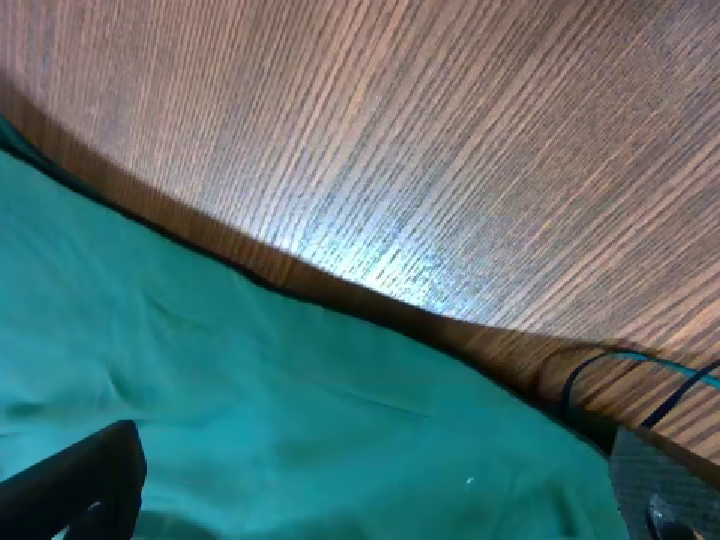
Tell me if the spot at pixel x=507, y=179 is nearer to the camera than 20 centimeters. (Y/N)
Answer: Y.
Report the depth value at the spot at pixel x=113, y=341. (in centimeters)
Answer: 29 centimeters.
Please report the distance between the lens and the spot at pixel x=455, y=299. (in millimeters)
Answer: 174 millimeters.
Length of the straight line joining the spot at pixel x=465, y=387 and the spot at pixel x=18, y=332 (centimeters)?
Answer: 32 centimeters.
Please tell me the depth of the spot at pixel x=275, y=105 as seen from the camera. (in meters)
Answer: 0.18 meters.
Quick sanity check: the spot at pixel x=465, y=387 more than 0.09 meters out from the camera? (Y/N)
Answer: Y.
